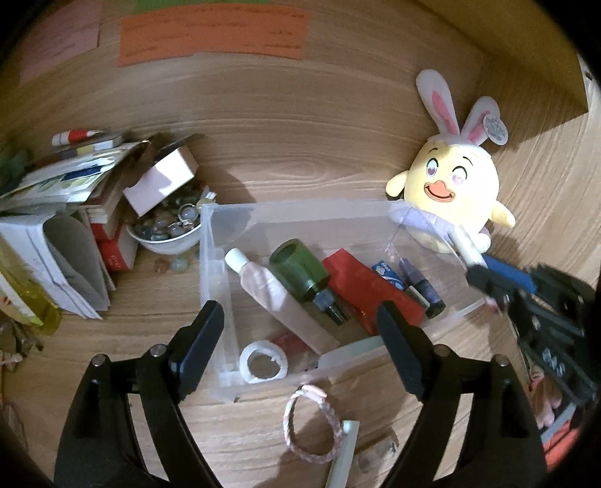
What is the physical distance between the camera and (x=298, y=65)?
20.4 centimetres

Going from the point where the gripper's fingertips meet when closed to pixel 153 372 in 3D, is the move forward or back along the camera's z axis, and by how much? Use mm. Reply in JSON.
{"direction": "back", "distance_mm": 73}

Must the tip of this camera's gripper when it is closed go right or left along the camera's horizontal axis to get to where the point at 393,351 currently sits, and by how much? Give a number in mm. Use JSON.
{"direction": "right", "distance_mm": 40}

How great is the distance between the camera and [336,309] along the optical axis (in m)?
0.207

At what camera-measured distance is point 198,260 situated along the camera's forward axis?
0.249m

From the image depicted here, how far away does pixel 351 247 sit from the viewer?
303mm

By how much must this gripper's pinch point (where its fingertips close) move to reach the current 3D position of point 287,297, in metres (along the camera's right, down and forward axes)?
(-0.012, 0.016, 0.087)

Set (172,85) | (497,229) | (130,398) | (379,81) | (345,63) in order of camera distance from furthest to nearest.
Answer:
(497,229) → (379,81) → (345,63) → (172,85) → (130,398)

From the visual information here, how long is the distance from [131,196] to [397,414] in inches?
12.96

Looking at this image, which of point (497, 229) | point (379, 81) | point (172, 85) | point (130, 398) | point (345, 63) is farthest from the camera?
point (497, 229)

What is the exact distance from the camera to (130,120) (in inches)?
7.11

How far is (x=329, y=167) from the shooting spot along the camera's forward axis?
1.058 feet

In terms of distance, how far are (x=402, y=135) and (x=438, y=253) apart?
192 mm

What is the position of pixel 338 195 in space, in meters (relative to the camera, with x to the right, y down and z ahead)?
(0.060, -0.078, 0.363)

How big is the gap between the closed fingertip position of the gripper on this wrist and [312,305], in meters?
0.095

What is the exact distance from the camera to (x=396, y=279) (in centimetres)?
26.3

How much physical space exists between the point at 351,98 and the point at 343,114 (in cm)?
2.5

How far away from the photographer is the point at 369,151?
0.319m

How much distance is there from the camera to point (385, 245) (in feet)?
1.042

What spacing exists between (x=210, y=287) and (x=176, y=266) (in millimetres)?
109

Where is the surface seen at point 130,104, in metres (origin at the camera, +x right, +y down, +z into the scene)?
(-0.188, -0.155, 0.167)

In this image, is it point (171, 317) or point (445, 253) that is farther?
point (445, 253)

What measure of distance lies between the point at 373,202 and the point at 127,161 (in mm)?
274

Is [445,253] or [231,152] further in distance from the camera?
[231,152]

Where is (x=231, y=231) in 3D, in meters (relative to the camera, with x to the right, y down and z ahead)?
(-0.069, -0.012, 0.226)

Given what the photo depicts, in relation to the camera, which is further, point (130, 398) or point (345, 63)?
point (345, 63)

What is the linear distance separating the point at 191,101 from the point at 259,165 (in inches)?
4.88
